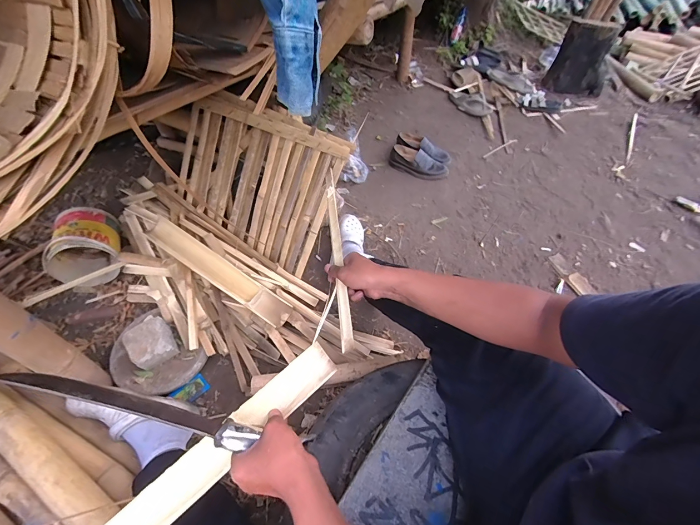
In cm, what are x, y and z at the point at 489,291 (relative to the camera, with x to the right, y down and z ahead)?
(20.9, 4.4, 47.4)

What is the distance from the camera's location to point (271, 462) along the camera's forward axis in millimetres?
374

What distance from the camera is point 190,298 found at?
0.886 meters

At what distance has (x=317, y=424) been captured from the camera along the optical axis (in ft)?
2.052

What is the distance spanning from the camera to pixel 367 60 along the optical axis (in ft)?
6.495

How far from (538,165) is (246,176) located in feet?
4.449

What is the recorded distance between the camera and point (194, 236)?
95.9 centimetres

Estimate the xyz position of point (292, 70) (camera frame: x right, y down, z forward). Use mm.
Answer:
(-64, -212, 349)

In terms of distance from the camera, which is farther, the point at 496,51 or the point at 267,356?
the point at 496,51

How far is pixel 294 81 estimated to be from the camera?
354 mm

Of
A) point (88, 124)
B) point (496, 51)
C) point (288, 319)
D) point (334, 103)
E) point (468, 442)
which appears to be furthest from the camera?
point (496, 51)

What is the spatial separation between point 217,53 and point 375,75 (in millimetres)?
1537

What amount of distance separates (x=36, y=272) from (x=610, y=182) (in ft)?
7.634

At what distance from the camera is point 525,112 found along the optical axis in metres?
1.775

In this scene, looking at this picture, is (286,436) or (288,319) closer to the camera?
(286,436)

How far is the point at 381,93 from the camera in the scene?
70.76 inches

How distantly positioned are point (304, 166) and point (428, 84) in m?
1.370

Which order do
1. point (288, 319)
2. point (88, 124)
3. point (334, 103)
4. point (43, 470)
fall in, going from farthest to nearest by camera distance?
1. point (334, 103)
2. point (288, 319)
3. point (43, 470)
4. point (88, 124)

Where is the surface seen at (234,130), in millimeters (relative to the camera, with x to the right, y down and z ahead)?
(-342, -390, 929)

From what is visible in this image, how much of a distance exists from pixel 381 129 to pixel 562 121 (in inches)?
41.68

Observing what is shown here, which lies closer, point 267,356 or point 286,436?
point 286,436

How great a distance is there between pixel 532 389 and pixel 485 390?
0.217ft

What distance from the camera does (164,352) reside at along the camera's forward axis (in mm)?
820
